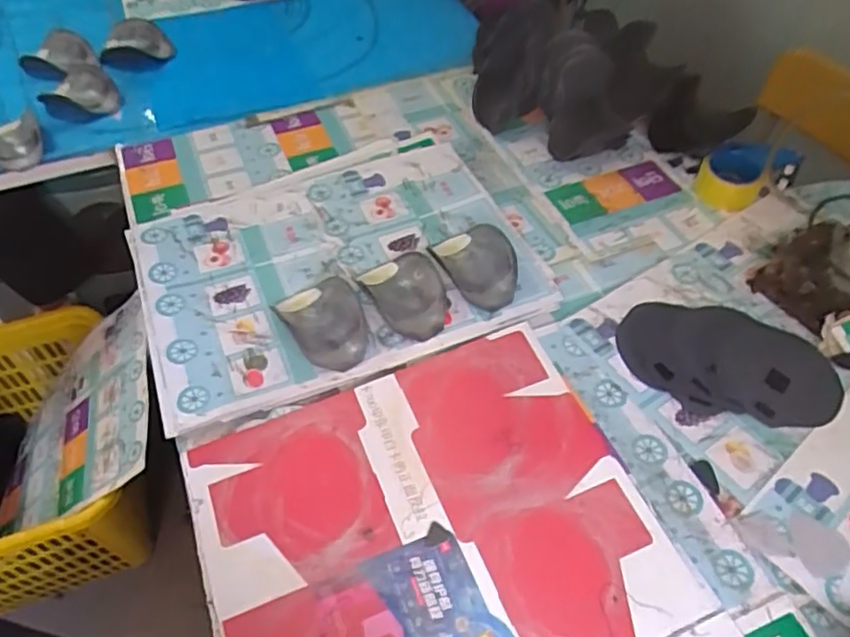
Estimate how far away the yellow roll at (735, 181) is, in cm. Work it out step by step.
Edge pixels: (693, 180), (766, 179)
True size: about 11.9 cm
Size in pixels = sqrt((766 - 693)^2 + (180 - 179)^2) = 73 px
Focal length: about 640 px
Depth = focal length * true size / size in pixels = 640 * 11.9 / 73 = 104.3 cm
